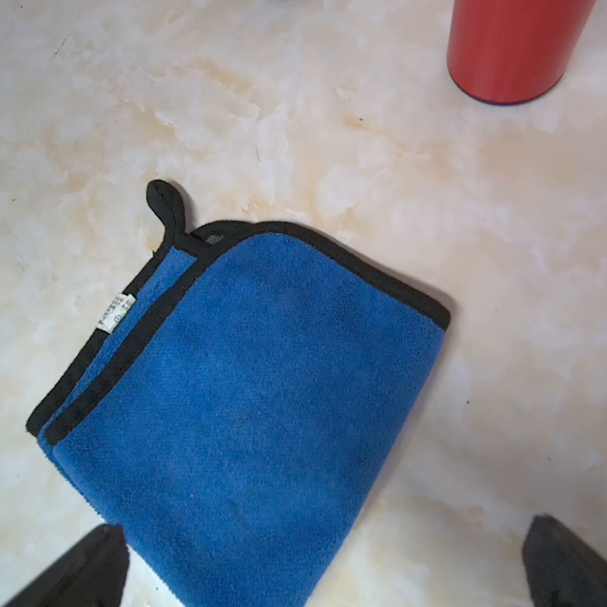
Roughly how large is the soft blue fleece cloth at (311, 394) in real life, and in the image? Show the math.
Physical size: about 17.0 cm
Endpoints: (143, 557), (406, 304)
Size in the image = sqrt((406 - 143)^2 + (557 - 304)^2) = 365 px
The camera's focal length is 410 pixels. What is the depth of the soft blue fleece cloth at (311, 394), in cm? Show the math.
Distance = focal length * physical size / size in the image = 410 * 17.0 / 365 = 19.1 cm
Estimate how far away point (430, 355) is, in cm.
20.8
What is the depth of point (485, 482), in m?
0.19
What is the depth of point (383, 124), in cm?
27.8
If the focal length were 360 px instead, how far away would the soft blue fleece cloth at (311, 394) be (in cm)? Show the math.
Distance = focal length * physical size / size in the image = 360 * 17.0 / 365 = 16.8 cm
